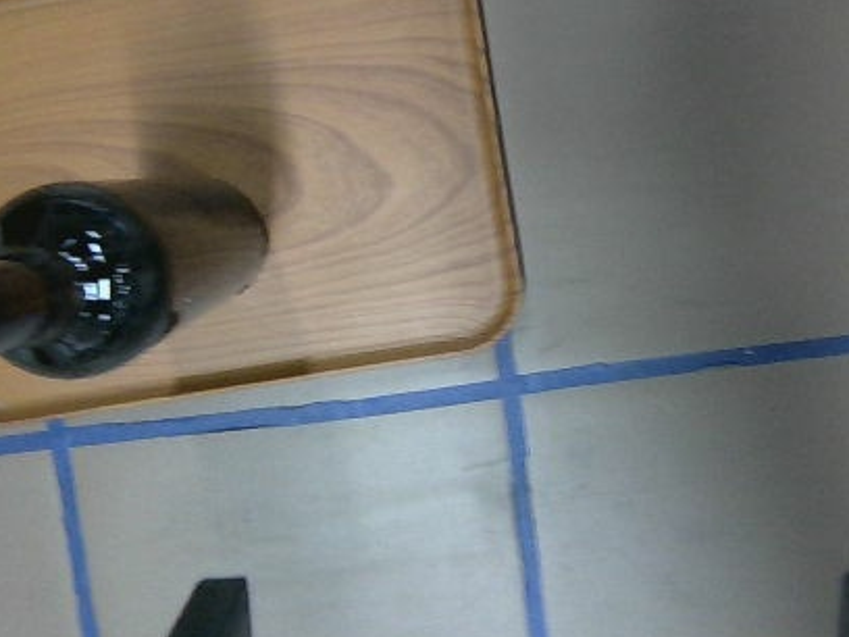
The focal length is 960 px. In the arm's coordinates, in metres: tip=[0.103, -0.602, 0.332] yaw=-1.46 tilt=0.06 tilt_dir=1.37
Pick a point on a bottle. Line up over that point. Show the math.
Bottle: at (80, 273)
Where the gripper would land: (524, 305)
Offset right in the image ≈ -0.148 m
Offset up in the image ≈ 0.037 m
Image right, in the arm's axes = (cos(yaw), sin(yaw)) = (cos(-1.46), sin(-1.46)) = (0.111, -0.994)
Image up, in the arm's axes = (-sin(yaw), cos(yaw)) = (0.994, 0.111)
Move = offset right × image right + offset up × image up = -0.148 × (0.111, -0.994) + 0.037 × (0.994, 0.111) = (0.020, 0.151) m
Target = tip + move = (0.103, -0.602) + (0.020, 0.151) = (0.123, -0.451) m
Distance to move = √(0.020² + 0.151²) = 0.152 m
Lined up to begin with (within 0.02 m)? 0.152 ≥ 0.02, so no
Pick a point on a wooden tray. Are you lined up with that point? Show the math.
Wooden tray: at (302, 65)
Where the gripper would land: (524, 305)
Offset right in the image ≈ -0.112 m
Offset up in the image ≈ 0.123 m
Image right, in the arm's axes = (cos(yaw), sin(yaw)) = (cos(-1.46), sin(-1.46)) = (0.111, -0.994)
Image up, in the arm's axes = (-sin(yaw), cos(yaw)) = (0.994, 0.111)
Move = offset right × image right + offset up × image up = -0.112 × (0.111, -0.994) + 0.123 × (0.994, 0.111) = (0.110, 0.125) m
Target = tip + move = (0.103, -0.602) + (0.110, 0.125) = (0.213, -0.477) m
Distance to move = √(0.110² + 0.125²) = 0.167 m
Lined up (within 0.02 m)? 0.167 ≥ 0.02, so no
